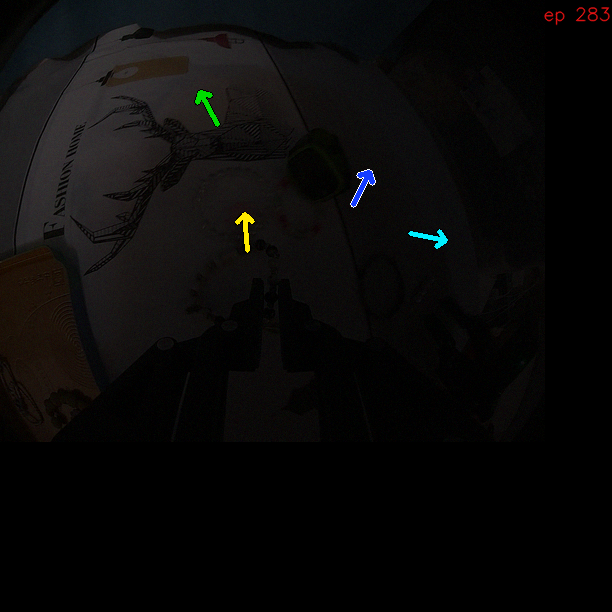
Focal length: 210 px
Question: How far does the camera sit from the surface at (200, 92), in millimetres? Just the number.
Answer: 183

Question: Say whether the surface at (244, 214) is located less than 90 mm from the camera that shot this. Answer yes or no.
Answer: no

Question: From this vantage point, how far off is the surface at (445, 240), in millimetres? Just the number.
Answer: 241

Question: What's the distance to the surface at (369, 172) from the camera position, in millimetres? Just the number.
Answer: 218

